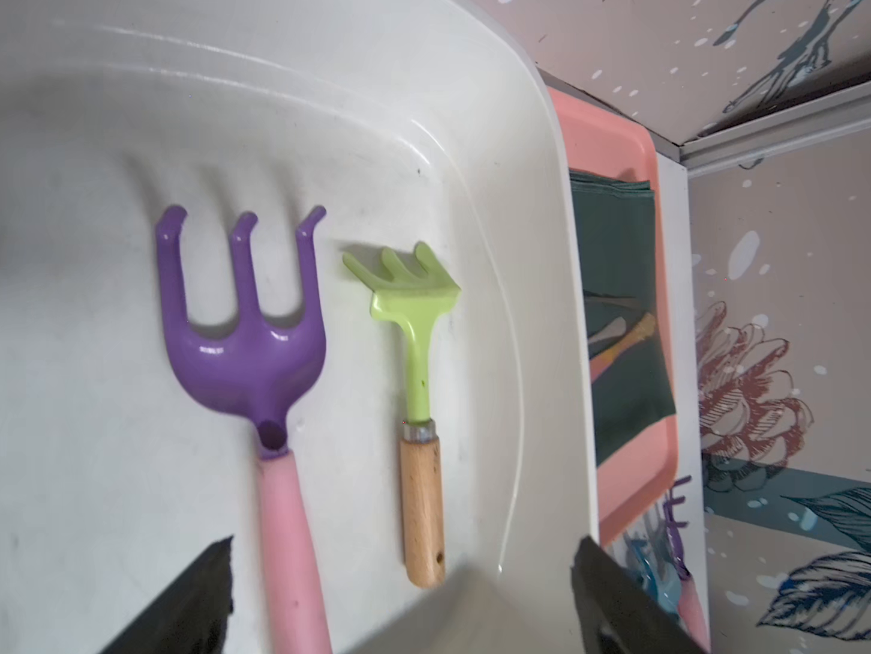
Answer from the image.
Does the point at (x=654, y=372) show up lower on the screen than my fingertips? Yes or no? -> no
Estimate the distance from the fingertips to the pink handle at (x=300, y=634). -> 12.6 cm
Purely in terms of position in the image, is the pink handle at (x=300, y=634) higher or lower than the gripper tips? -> lower
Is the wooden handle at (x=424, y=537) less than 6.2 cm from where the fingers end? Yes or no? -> no
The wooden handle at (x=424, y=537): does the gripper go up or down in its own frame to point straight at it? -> down
